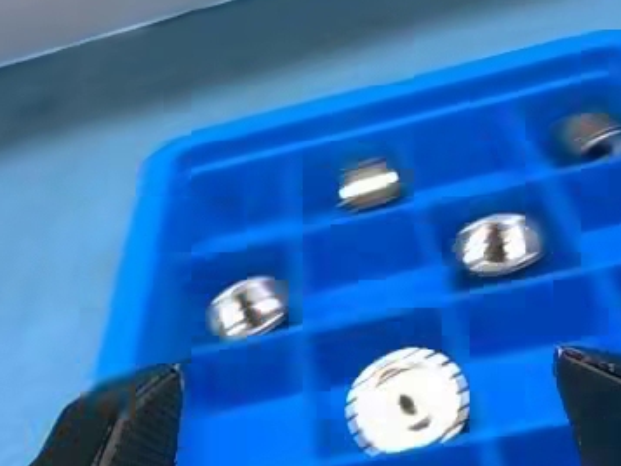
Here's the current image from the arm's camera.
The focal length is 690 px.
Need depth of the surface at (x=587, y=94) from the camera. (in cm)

The depth is 31.6 cm.

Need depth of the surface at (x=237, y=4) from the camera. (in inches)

About 22.7 in from the camera.

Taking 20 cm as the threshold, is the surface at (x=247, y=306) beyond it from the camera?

yep

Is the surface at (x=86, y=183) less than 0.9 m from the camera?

yep

